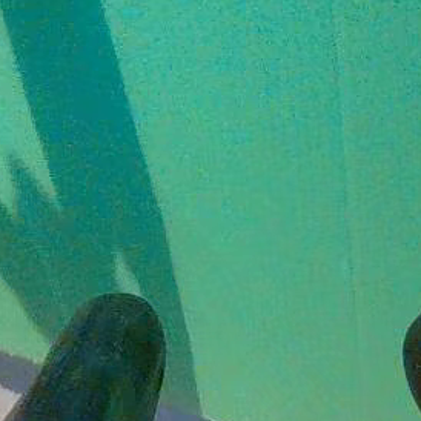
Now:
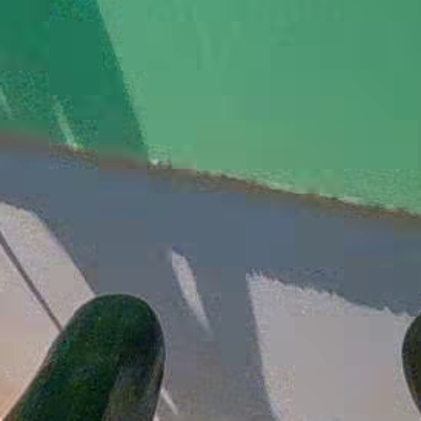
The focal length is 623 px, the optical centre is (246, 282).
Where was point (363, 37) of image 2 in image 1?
out of view
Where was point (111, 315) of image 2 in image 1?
on the gripper
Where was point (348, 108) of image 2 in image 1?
out of view
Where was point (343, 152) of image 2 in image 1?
out of view
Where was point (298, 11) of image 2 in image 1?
out of view
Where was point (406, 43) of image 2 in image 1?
out of view
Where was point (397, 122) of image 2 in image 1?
out of view
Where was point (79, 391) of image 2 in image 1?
on the gripper
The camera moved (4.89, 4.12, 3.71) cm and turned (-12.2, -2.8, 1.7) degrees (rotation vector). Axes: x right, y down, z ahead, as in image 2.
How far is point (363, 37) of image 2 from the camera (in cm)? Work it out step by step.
In image 1: out of view, so can't triangulate
Depth by eye ≈ 11.0 cm
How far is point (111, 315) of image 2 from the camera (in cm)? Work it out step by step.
In image 1: it moves with the camera, so can't triangulate
Depth by eye ≈ 9.3 cm
